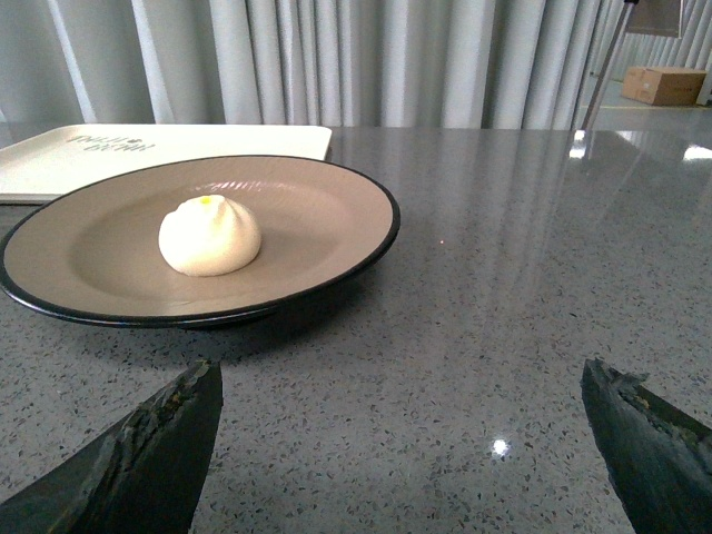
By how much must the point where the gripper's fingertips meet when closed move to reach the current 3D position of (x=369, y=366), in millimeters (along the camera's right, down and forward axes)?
(-1, 24, 121)

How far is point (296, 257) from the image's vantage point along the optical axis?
27.6cm

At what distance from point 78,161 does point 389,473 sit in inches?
20.59

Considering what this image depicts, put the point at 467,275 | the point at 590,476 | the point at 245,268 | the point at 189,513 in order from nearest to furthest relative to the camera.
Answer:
the point at 189,513 → the point at 590,476 → the point at 245,268 → the point at 467,275

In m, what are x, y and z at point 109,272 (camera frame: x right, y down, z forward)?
(-0.143, 0.000, 0.255)

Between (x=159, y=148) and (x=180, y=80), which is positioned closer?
(x=159, y=148)

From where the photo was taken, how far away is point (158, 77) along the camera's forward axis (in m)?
0.642

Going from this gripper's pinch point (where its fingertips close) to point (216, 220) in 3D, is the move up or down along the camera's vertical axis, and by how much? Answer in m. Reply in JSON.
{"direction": "up", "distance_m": 0.050}

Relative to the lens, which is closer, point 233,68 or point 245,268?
point 245,268

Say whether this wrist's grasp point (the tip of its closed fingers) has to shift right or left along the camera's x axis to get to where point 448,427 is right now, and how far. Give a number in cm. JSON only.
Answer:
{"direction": "right", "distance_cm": 3.2}

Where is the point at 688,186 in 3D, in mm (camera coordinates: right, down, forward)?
(343, -89, 453)

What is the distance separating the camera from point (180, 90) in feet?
2.167

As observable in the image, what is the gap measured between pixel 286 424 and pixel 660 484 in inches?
5.63

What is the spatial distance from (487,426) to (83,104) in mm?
753

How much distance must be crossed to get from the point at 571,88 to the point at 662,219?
34.7 cm

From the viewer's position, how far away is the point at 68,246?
250mm

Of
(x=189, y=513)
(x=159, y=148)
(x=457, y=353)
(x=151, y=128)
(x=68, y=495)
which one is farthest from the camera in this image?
(x=151, y=128)

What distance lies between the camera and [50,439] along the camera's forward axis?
0.183 metres

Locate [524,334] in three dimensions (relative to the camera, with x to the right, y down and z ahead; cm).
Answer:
(9.3, 3.4, 24.4)

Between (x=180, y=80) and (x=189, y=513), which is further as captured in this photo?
(x=180, y=80)

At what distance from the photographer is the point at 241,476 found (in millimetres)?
168

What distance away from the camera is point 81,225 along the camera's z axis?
0.272 metres

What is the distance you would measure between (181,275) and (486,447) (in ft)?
0.633

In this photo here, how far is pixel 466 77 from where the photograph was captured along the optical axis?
64.7 centimetres

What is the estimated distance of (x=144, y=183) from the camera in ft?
1.055

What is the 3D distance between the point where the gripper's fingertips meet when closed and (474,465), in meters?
0.098

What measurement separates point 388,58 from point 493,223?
1.262ft
